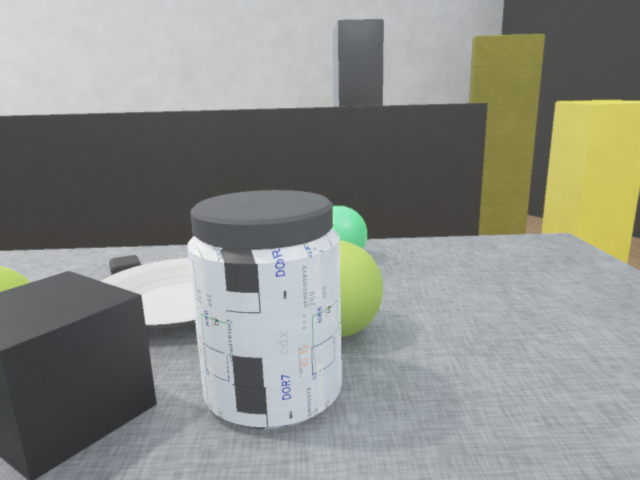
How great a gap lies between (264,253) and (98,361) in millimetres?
104

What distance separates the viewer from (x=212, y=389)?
0.27 metres

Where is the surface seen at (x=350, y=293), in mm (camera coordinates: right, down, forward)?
(20, 35, 327)

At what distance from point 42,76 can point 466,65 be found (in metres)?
2.91

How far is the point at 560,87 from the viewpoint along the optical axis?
11.887 feet

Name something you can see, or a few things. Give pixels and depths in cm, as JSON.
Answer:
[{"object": "jar", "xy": [267, 305], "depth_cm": 23.8}]

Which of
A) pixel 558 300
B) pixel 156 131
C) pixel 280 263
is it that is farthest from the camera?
pixel 156 131

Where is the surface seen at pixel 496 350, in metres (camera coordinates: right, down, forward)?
(0.120, 0.075, 0.338)

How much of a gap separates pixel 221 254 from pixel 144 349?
82mm

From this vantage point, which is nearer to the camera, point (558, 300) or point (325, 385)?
point (325, 385)

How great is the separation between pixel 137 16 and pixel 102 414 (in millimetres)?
2649

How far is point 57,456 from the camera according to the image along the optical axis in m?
0.24

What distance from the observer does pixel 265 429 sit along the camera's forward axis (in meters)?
0.27

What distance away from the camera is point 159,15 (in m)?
2.53

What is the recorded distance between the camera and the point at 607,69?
10.934 feet

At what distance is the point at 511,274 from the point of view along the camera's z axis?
1.555 ft

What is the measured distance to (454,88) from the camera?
3.80 meters

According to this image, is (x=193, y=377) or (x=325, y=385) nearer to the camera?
(x=325, y=385)
